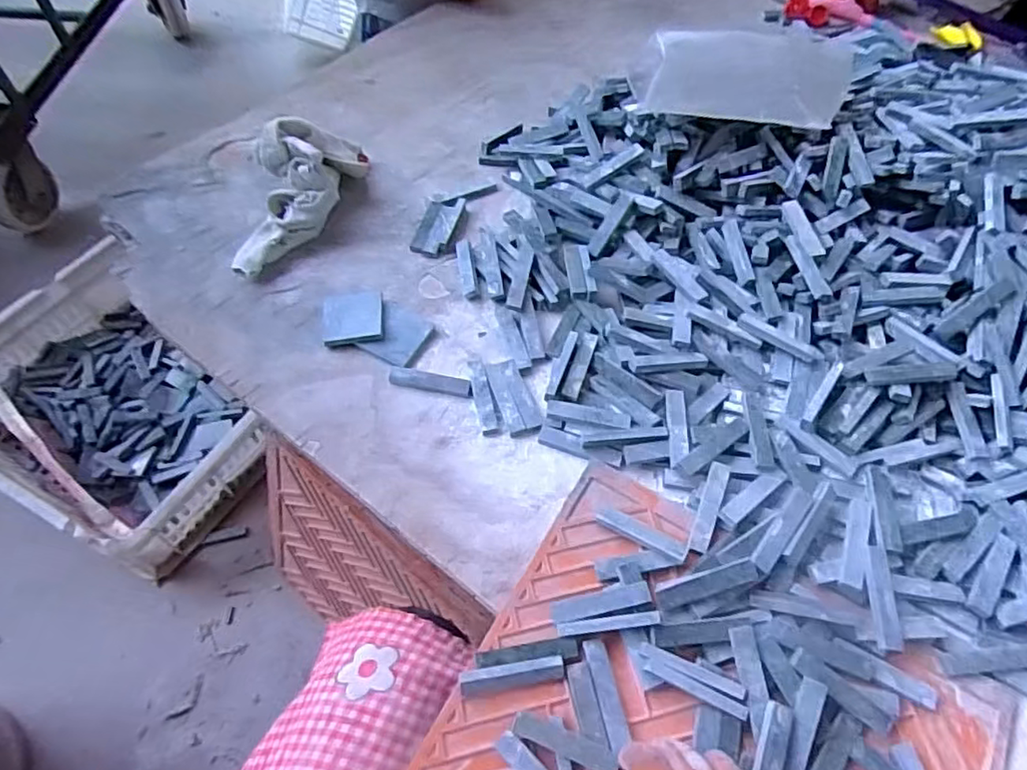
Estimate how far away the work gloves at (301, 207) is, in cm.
54.2
